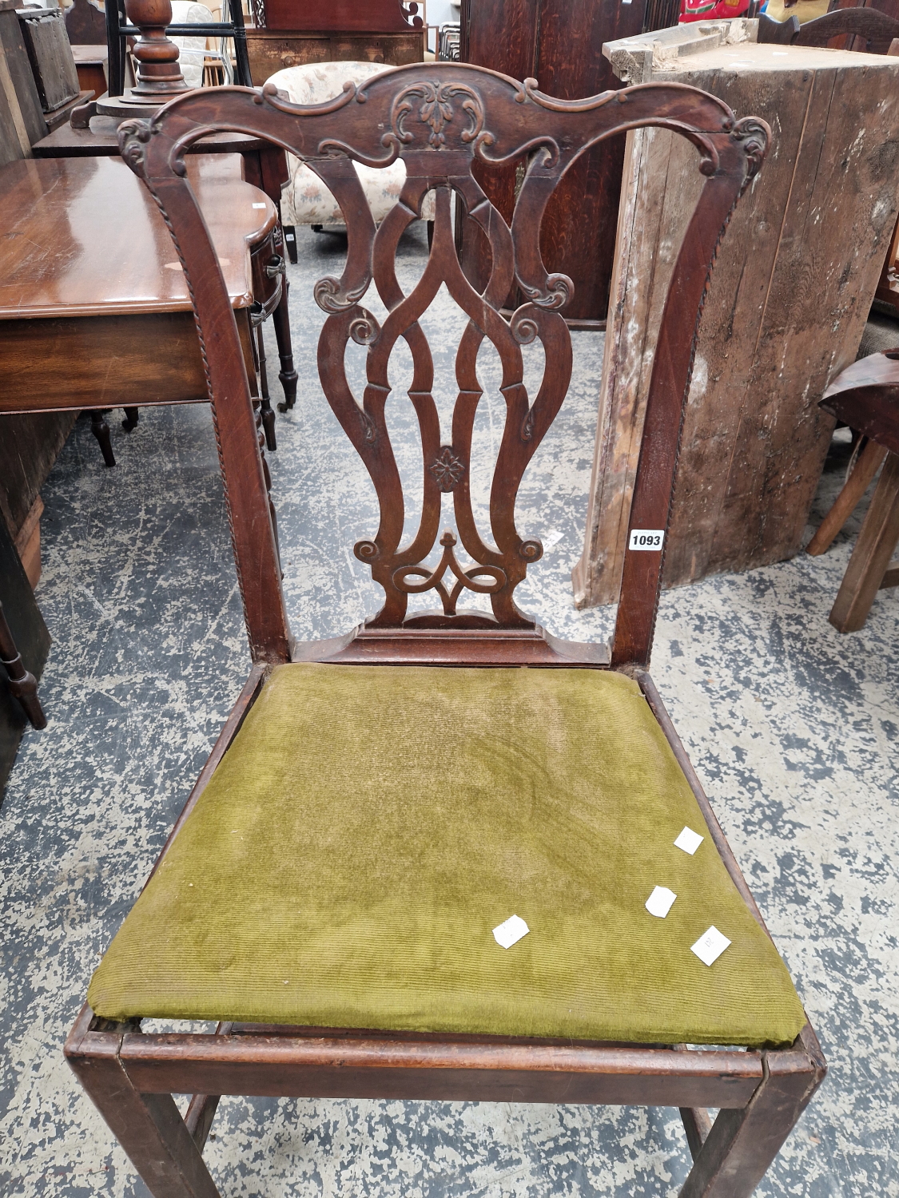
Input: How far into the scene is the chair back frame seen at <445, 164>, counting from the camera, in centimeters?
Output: 94.3
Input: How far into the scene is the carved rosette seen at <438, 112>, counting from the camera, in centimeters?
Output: 92.4
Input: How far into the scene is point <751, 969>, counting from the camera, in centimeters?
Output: 88.2
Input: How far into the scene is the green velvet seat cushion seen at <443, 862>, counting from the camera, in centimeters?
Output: 93.6
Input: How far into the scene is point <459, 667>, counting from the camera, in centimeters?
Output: 113.3
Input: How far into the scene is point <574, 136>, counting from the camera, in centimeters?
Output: 93.1
